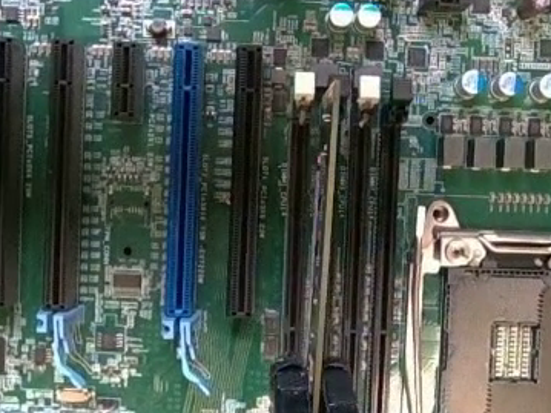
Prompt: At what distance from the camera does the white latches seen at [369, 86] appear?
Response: 7.5 in

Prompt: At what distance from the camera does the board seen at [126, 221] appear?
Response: 8.2 in

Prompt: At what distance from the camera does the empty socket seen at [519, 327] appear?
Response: 8.3 in

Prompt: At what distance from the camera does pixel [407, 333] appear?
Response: 8.3 in

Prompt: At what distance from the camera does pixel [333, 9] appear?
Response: 7.9 in

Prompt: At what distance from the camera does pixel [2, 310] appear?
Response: 8.1 in

